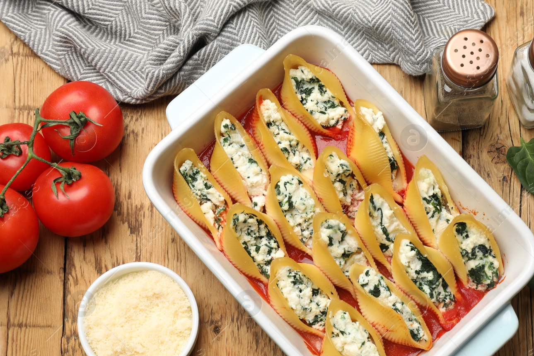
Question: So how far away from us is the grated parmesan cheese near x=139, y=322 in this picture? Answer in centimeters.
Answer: 48.7 cm

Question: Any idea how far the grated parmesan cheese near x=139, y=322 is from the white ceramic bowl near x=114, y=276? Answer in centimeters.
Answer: 3.7 cm

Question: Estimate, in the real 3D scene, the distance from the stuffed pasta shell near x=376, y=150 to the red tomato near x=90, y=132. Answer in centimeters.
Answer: 20.5 cm

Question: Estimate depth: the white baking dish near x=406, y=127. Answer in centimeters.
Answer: 46.6 cm

